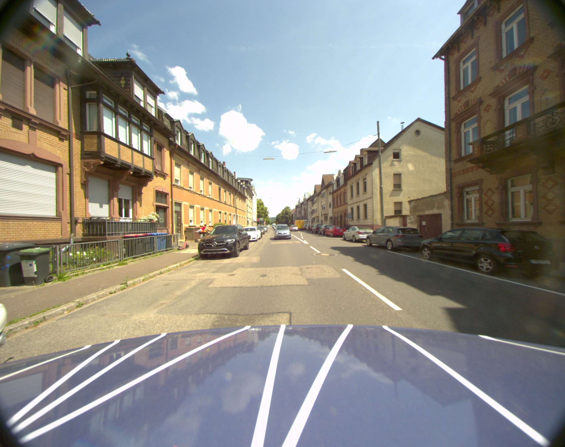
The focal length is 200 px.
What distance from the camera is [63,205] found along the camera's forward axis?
7905mm

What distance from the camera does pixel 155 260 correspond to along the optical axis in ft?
30.2

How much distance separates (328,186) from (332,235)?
74.3 feet

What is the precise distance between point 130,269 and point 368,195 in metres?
23.0

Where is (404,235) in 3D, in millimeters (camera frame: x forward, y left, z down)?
(10959, -6653, 560)

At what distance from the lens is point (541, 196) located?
768cm

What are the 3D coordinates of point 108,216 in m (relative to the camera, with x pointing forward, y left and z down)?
(10.07, 8.87, -0.47)

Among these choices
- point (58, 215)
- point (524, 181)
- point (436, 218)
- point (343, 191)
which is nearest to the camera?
point (58, 215)

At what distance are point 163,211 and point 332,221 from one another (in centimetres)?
3537

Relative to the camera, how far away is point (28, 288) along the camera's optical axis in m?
4.93

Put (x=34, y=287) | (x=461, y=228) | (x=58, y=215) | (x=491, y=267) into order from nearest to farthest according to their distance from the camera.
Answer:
(x=34, y=287)
(x=491, y=267)
(x=58, y=215)
(x=461, y=228)

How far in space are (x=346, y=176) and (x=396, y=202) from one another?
11168mm

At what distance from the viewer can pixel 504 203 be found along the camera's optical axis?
9038 mm

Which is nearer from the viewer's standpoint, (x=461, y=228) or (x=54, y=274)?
(x=54, y=274)

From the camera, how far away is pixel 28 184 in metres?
7.02

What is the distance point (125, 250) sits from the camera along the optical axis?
8.13 meters

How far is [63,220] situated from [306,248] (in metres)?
11.9

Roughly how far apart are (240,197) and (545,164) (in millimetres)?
35798

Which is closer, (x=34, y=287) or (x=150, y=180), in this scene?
(x=34, y=287)

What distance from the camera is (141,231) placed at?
10.8 m

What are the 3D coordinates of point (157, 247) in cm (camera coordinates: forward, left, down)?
(1007, 641, 112)

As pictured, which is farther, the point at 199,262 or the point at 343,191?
the point at 343,191

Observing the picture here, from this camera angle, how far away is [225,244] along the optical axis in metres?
9.29
